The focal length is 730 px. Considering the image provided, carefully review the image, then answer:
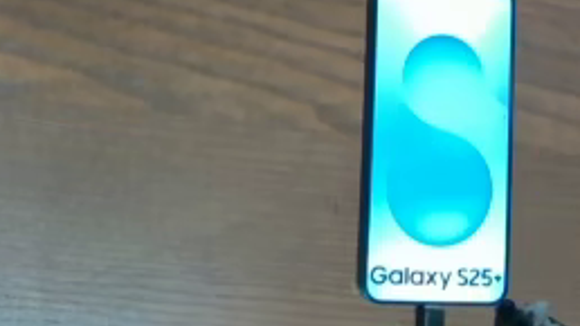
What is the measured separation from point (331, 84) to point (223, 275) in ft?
0.341

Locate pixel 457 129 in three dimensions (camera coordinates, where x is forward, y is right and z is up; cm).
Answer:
(37.6, 7.9, 1.7)

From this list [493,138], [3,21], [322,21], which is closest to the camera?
[3,21]

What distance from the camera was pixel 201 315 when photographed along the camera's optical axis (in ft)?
1.115

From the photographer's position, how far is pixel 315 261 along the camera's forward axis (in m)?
0.359

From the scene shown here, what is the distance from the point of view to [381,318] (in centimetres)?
37.2

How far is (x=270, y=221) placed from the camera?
351 millimetres

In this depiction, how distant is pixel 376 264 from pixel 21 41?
0.196 metres

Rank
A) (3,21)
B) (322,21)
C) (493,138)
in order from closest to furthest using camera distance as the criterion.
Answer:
1. (3,21)
2. (322,21)
3. (493,138)

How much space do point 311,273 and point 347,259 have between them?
0.019 m

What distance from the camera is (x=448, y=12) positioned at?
372 mm

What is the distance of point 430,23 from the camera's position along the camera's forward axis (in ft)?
1.210

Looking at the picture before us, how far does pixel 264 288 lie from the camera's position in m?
0.350

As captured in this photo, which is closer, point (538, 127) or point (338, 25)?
point (338, 25)

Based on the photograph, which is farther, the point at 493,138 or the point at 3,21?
the point at 493,138

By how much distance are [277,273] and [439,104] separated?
0.113 m

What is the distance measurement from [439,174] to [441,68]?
5.1 centimetres

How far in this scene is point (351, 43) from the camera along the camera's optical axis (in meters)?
0.363

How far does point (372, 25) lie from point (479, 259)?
0.124m

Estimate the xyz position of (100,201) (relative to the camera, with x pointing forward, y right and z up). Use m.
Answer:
(0.321, -0.085, -0.017)

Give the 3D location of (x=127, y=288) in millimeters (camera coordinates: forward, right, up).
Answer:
(327, -74, -57)

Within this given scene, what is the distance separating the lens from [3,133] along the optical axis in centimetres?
30.5
